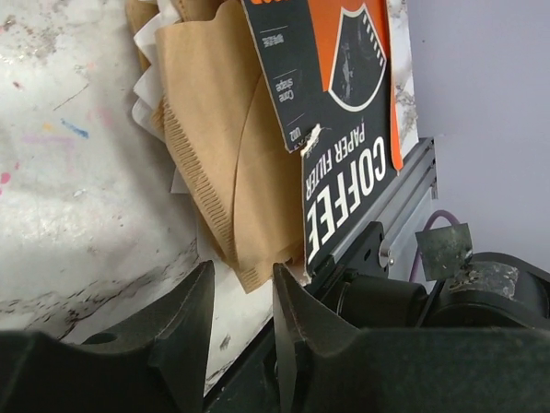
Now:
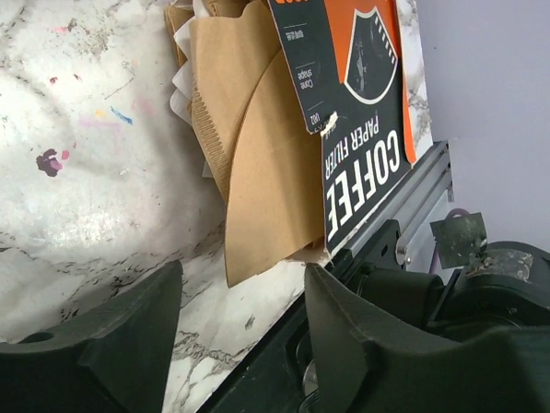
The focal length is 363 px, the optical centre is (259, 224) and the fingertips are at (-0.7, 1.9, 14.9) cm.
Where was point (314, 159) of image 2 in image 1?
[293, 176]
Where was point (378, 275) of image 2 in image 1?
[360, 282]
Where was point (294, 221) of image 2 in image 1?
[272, 239]
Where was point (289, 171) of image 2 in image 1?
[267, 190]
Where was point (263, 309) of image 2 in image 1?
[239, 326]
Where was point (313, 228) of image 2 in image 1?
[293, 247]
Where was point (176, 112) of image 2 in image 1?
[139, 123]
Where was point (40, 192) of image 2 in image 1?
out of view
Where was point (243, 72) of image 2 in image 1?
[218, 82]
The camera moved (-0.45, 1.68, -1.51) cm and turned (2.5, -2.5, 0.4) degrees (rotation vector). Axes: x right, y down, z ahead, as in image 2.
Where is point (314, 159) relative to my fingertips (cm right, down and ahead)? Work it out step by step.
Same point in image 1: (293, 176)
Lens distortion: small
Without the rotation = (293, 176) rotated by (-2.5, 2.5, -0.4) degrees = (309, 192)
Shift in y = 192 - 159 = 33 px
Pixels from centre = 192 - 224 = -32 px
Depth = (focal length * move down - pixels from centre * move ahead) / shift = (363 * 1.68 - (-32) * (-1.51)) / 33 = (609.84 - 48.32) / 33 = 561.52 / 33 = 17.0 cm
Right of the camera = (x - centre x) * depth / focal length = (314 - 259) * 17.0 / 363 = 2.6 cm
Down from the camera = (y - centre y) * depth / focal length = (159 - 224) * 17.0 / 363 = -3.0 cm
Offset = (right, down, depth) - fingertips = (2.6, -3.0, 17.0) - (-0.7, 1.9, 14.9) = (3.3, -4.9, 2.1) cm
Between the fingers? no
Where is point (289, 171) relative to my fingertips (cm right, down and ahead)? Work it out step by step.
Same point in image 1: (267, 190)
Lens distortion: small
Without the rotation = (267, 190) rotated by (-2.5, 2.5, -0.4) degrees = (283, 206)
Shift in y = 206 - 171 = 35 px
Pixels from centre = 206 - 224 = -18 px
Depth = (focal length * move down - pixels from centre * move ahead) / shift = (363 * 1.68 - (-18) * (-1.51)) / 35 = (609.84 - 27.18) / 35 = 582.66 / 35 = 16.6 cm
Right of the camera = (x - centre x) * depth / focal length = (289 - 259) * 16.6 / 363 = 1.4 cm
Down from the camera = (y - centre y) * depth / focal length = (171 - 224) * 16.6 / 363 = -2.4 cm
Offset = (right, down, depth) - fingertips = (1.4, -2.4, 16.6) - (-0.7, 1.9, 14.9) = (2.1, -4.3, 1.7) cm
Between the fingers? no
